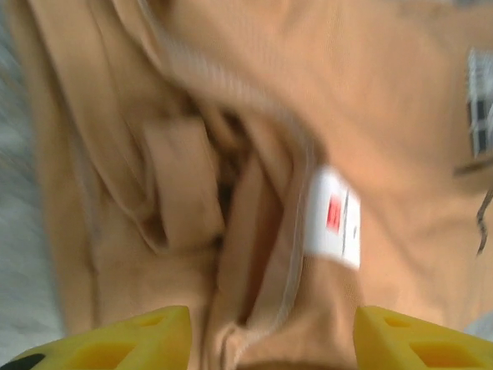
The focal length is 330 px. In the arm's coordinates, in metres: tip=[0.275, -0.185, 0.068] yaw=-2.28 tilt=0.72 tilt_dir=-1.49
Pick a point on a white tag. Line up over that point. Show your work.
White tag: at (333, 215)
Where the gripper would land: (228, 300)
Gap right in the image ≈ 0.022 m
Gap up in the image ≈ 0.031 m
Image right, in the arm's axes = (cos(yaw), sin(yaw)) = (cos(-2.28), sin(-2.28)) = (-0.651, -0.759)
Image up, in the arm's axes = (-sin(yaw), cos(yaw)) = (0.759, -0.651)
Move = gap right * image right + gap up * image up = 0.022 * (-0.651, -0.759) + 0.031 * (0.759, -0.651) = (0.009, -0.037) m
Target = tip + move = (0.275, -0.185) + (0.009, -0.037) = (0.284, -0.222) m
Length of the move = sqrt(0.009^2 + (-0.037)^2) = 0.038 m
Lined up before moving (within 0.02 m)? 0.038 >= 0.02, so no
